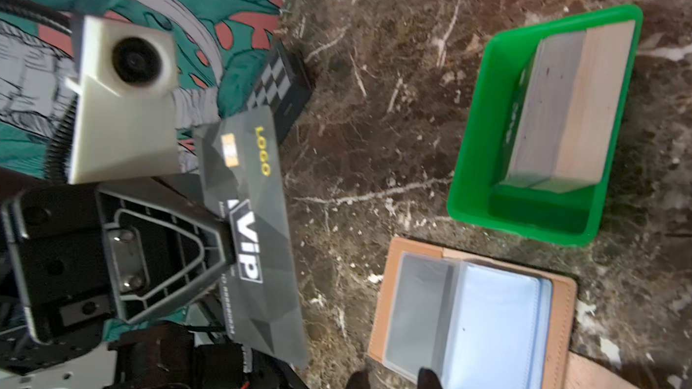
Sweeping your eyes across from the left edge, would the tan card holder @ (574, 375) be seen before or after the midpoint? after
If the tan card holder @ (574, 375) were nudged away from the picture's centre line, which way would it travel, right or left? right
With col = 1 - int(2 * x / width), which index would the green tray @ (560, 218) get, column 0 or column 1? column 0
